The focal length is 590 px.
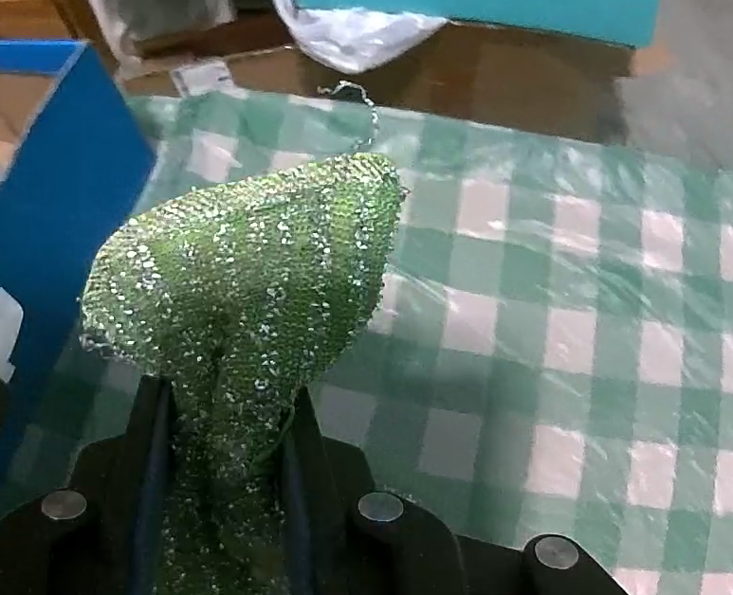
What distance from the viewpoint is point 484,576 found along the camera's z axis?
3.00 inches

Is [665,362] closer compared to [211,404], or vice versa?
[211,404]

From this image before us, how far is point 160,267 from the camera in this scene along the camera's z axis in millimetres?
111

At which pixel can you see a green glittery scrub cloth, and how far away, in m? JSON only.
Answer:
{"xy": [247, 282], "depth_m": 0.106}

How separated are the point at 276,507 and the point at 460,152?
0.288m

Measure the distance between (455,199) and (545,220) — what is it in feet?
0.189

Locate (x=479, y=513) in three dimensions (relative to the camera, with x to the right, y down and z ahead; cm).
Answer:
(6.2, 11.0, 28.6)

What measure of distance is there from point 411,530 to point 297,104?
33.1 centimetres

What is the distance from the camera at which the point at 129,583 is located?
66mm

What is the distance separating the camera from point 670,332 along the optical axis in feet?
1.047

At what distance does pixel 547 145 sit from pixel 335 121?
0.137 metres

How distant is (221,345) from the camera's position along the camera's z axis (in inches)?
4.27

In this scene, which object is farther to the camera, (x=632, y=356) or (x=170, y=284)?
(x=632, y=356)

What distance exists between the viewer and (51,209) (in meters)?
0.267

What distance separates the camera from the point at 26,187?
0.242m

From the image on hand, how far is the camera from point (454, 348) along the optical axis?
32.2 centimetres

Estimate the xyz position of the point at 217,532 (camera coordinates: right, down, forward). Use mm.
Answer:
(-28, 49, 110)
